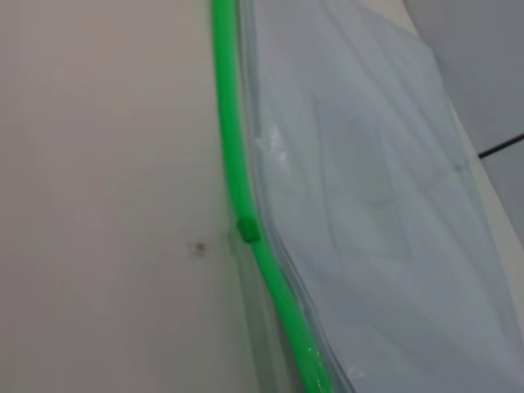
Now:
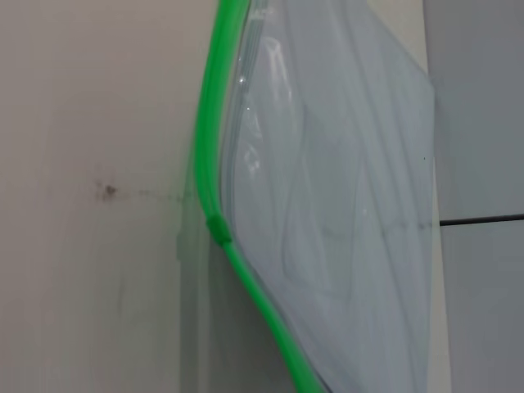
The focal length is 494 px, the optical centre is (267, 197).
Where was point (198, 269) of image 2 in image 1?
[295, 282]
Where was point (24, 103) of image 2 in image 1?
[110, 201]
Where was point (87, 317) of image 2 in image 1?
[227, 356]
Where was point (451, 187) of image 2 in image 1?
[477, 120]
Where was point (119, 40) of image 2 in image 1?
[157, 116]
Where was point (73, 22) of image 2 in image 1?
[117, 118]
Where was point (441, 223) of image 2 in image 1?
[480, 156]
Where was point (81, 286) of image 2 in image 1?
[213, 333]
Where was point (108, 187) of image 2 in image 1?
[199, 243]
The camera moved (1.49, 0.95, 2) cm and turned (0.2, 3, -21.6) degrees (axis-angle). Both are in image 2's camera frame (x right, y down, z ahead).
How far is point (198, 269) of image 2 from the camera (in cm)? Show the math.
Match in image 1: (295, 282)
Lens distortion: small
With the camera's turn undone = (295, 282) rotated by (-0.2, -3, 21.6) degrees = (236, 283)
Shift in x = 236 - 198 = 38 px
Pixels from centre = 236 - 267 = -31 px
Depth = (focal length * move right - pixels from centre * move ahead) / shift = (494 * 1.49 - (-31) * 2) / 38 = (736.06 - (-62)) / 38 = 798.06 / 38 = 21.0 cm
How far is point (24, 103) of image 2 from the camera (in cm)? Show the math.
Match in image 1: (110, 201)
Lens distortion: small
With the camera's turn undone = (110, 201) rotated by (-0.2, -3, 21.6) degrees = (91, 139)
Shift in x = 91 - 24 = 67 px
Pixels from centre = 91 - 267 = -176 px
Depth = (focal length * move right - pixels from centre * move ahead) / shift = (494 * 1.49 - (-176) * 2) / 67 = (736.06 - (-352)) / 67 = 1088.06 / 67 = 16.2 cm
